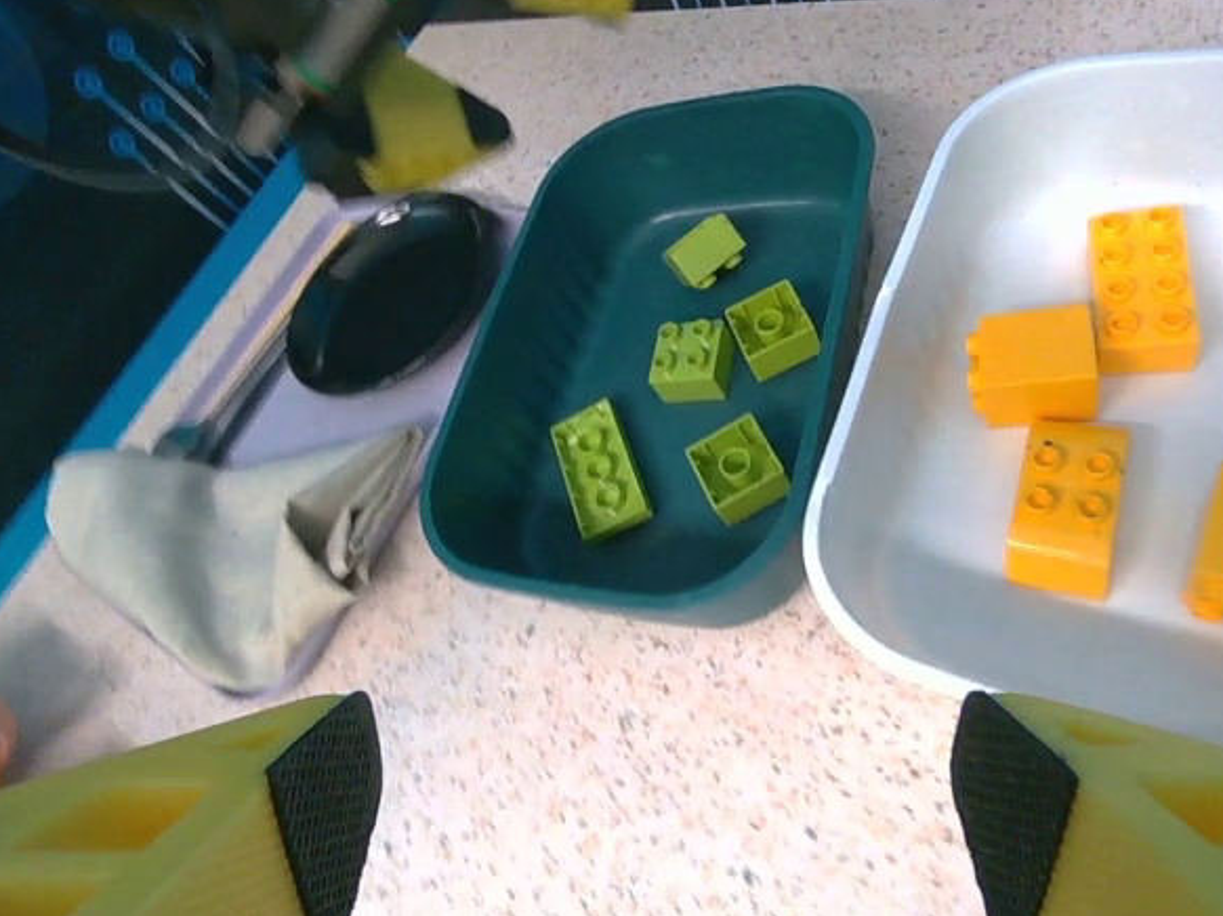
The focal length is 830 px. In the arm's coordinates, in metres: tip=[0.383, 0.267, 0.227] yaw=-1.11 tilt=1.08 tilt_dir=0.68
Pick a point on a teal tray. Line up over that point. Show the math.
Teal tray: pixel (801, 164)
Going straight down, the gripper lands at: (923, 882)
Gap right in the image ≈ 0.001 m
Gap up in the image ≈ 0.301 m
Image right, in the arm's axes = (cos(yaw), sin(yaw)) = (cos(-1.11), sin(-1.11)) = (0.445, -0.896)
Image up, in the arm's axes = (-sin(yaw), cos(yaw)) = (0.896, 0.445)
Move = gap right × image right + gap up × image up = 0.001 × (0.445, -0.896) + 0.301 × (0.896, 0.445) = (0.270, 0.133) m
Target = tip + move = (0.383, 0.267) + (0.270, 0.133) = (0.653, 0.400) m
Distance to move = √(0.270² + 0.133²) = 0.301 m
Already lined up (within 0.02 m)? 0.301 ≥ 0.02, so no
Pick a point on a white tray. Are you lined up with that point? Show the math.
White tray: pixel (986, 190)
Going straight down, the gripper lands at: (923, 882)
Gap right in the image ≈ 0.074 m
Gap up in the image ≈ 0.241 m
Image right, in the arm's axes = (cos(yaw), sin(yaw)) = (cos(-1.11), sin(-1.11)) = (0.445, -0.896)
Image up, in the arm's axes = (-sin(yaw), cos(yaw)) = (0.896, 0.445)
Move = gap right × image right + gap up × image up = 0.074 × (0.445, -0.896) + 0.241 × (0.896, 0.445) = (0.249, 0.041) m
Target = tip + move = (0.383, 0.267) + (0.249, 0.041) = (0.632, 0.308) m
Distance to move = √(0.249² + 0.041²) = 0.252 m
Lined up (within 0.02 m)? 0.252 ≥ 0.02, so no
